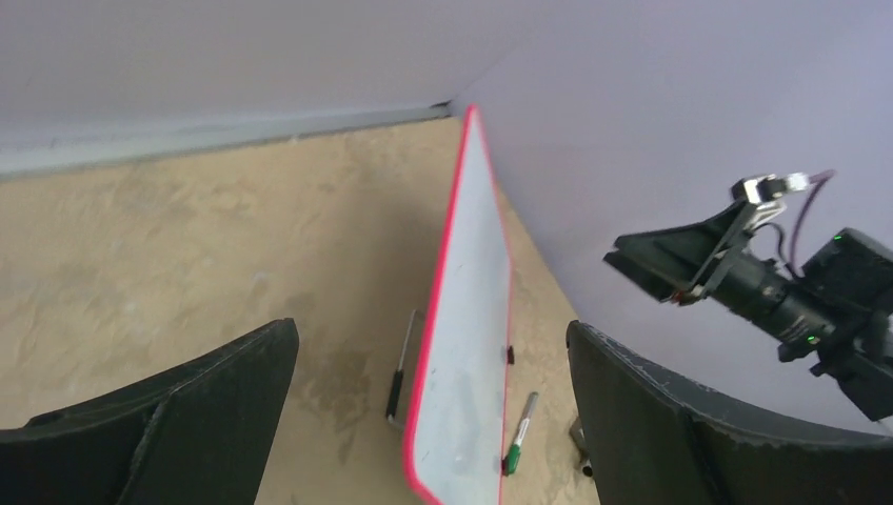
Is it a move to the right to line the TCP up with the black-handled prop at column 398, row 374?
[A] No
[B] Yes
[A] No
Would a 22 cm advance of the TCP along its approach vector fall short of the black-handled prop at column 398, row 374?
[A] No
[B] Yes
[A] No
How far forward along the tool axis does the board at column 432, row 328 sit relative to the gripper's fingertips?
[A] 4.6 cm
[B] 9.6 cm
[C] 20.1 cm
[B] 9.6 cm
